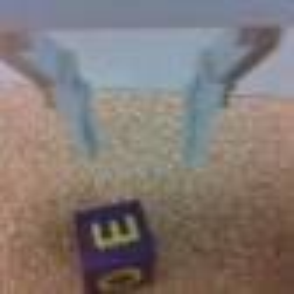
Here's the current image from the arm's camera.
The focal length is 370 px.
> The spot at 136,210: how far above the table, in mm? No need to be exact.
35 millimetres
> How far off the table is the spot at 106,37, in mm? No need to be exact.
37 millimetres
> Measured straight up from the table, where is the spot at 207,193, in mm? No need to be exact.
0 millimetres
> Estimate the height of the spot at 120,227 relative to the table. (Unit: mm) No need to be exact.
34 millimetres
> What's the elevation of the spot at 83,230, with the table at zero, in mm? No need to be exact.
34 millimetres
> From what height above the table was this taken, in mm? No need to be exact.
196 millimetres
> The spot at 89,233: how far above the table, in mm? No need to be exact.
34 millimetres
